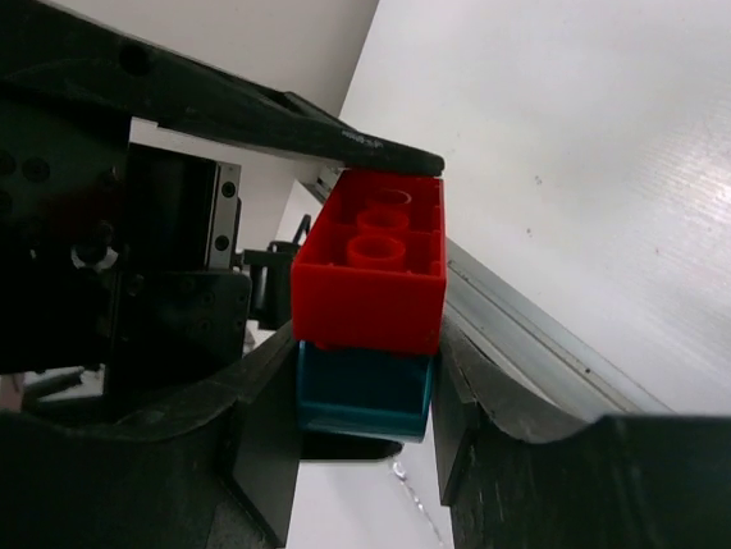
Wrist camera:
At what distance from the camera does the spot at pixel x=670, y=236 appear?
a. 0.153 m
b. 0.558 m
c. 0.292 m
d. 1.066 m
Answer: c
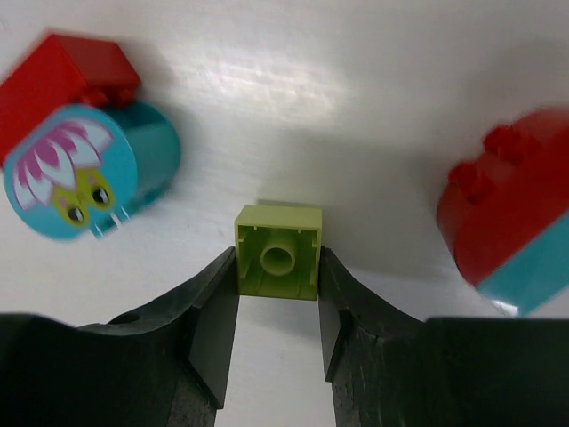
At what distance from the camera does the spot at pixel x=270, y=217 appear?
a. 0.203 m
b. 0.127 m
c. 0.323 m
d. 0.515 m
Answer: b
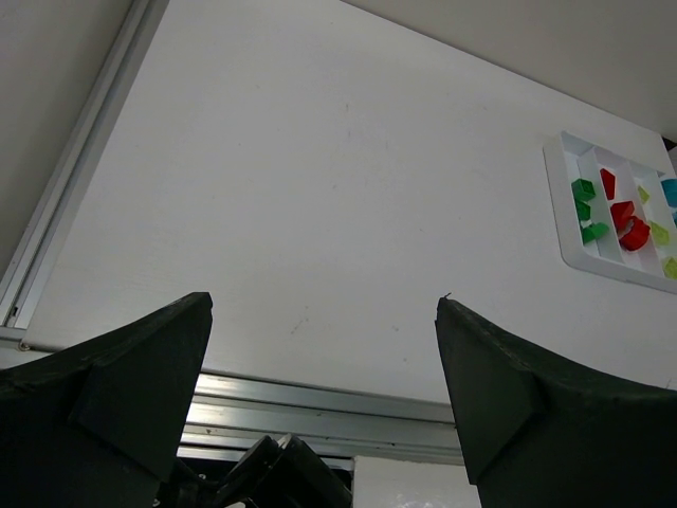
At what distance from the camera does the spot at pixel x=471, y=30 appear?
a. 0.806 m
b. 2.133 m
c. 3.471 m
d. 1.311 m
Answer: a
